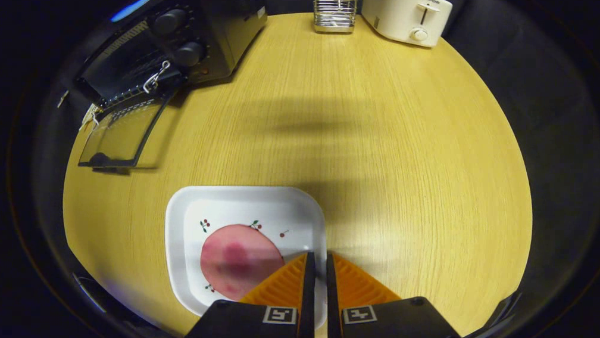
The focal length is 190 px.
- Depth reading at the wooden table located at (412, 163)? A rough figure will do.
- 17 cm.
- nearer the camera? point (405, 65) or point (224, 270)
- Point (224, 270).
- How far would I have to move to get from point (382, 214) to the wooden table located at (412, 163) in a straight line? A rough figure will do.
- 7 cm.
